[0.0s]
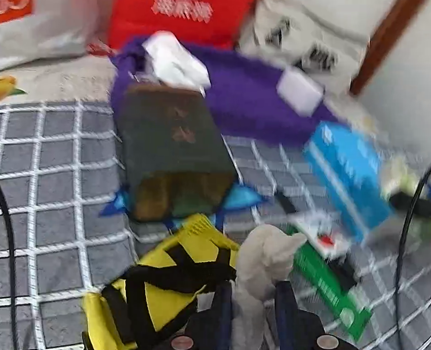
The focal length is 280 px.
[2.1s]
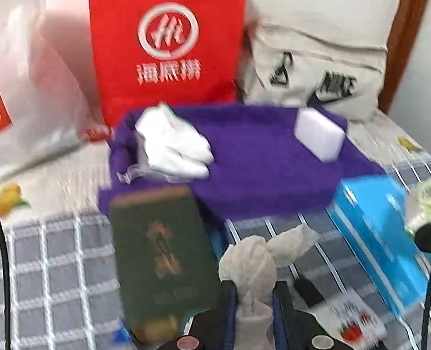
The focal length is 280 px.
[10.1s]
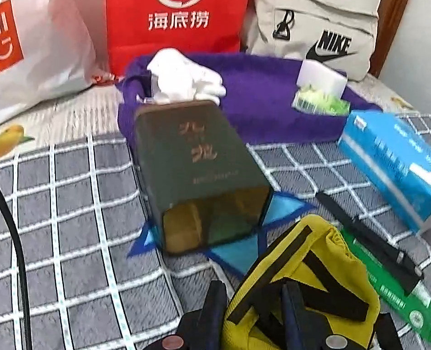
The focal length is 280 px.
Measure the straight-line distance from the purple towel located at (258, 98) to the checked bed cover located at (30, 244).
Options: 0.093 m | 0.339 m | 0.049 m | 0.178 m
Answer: 0.339 m
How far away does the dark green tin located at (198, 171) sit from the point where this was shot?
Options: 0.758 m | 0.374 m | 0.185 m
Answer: 0.185 m
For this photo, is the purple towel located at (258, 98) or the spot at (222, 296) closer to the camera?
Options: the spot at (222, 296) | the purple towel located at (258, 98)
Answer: the spot at (222, 296)
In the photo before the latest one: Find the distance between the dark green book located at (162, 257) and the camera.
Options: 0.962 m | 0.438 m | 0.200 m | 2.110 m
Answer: 0.200 m
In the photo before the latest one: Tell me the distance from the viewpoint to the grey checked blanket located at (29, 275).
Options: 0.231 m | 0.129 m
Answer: 0.231 m
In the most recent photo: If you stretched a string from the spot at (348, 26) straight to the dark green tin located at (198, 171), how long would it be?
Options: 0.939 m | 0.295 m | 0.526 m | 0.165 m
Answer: 0.526 m
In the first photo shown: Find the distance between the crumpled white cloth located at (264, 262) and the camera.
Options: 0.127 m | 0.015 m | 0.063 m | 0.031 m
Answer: 0.127 m
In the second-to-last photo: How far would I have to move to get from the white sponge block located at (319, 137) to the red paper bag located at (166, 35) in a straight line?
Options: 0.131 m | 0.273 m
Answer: 0.273 m
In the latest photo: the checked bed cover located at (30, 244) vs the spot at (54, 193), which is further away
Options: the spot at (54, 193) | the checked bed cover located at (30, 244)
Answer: the spot at (54, 193)
